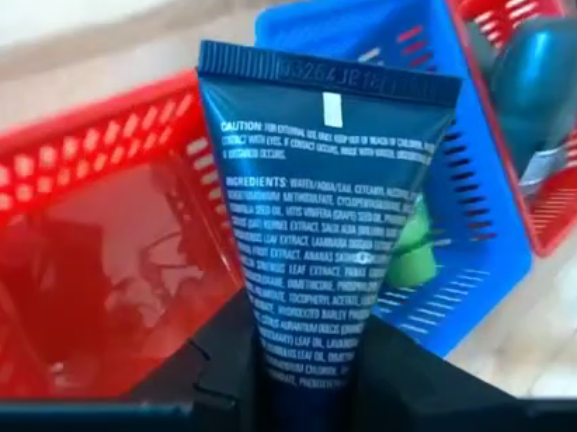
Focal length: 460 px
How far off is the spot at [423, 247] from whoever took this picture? It's about 20.6cm away.
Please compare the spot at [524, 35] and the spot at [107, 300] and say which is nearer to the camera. The spot at [107, 300], it seems.
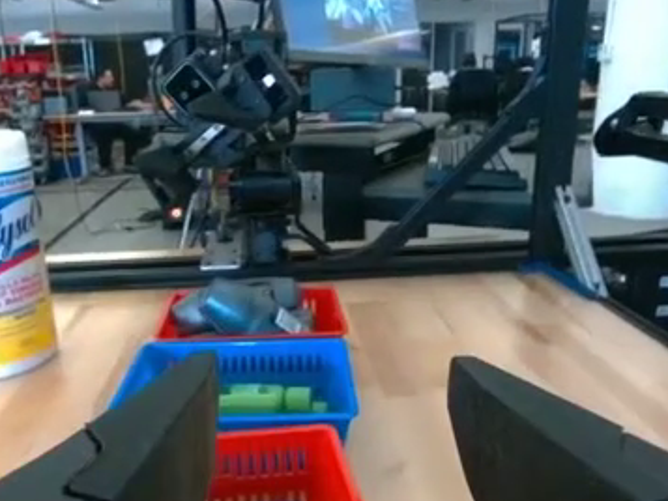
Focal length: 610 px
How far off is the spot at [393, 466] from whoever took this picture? It's about 33.9cm away.
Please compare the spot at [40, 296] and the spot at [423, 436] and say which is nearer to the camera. The spot at [423, 436], it seems.
